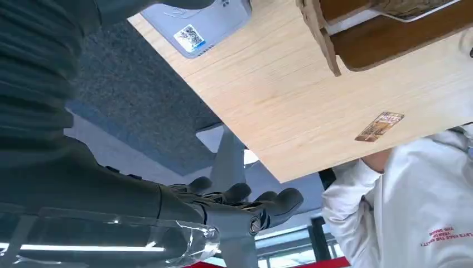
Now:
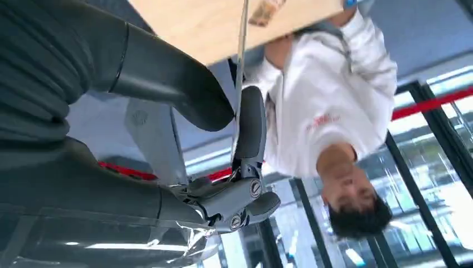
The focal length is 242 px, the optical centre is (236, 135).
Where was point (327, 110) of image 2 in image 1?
[448, 223]
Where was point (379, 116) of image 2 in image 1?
out of view
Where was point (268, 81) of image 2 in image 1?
[365, 185]
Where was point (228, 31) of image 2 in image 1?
[330, 147]
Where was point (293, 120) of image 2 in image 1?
[398, 231]
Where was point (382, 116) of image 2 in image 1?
out of view
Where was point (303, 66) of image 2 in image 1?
[406, 165]
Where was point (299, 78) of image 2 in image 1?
[402, 178]
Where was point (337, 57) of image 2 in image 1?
[455, 154]
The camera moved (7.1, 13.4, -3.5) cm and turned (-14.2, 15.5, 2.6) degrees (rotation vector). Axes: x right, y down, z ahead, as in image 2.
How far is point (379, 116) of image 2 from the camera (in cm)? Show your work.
In image 1: out of view, so can't triangulate
Depth ≈ 92.2 cm
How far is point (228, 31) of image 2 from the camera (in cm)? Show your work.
In image 1: (330, 147)
Lens distortion: small
Without the rotation = (330, 147) rotated by (14.2, -15.5, -2.6) degrees = (260, 85)
Parallax in y = 85 − 31 = 54 px
Pixels from centre = 85 − 135 = -50 px
Depth = (focal length × move down − pixels from centre × move ahead) / parallax = (242 × 13.4 − (-50) × (-3.5)) / 54 = (3242.8 − 175) / 54 = 3067.8 / 54 = 56.8 cm
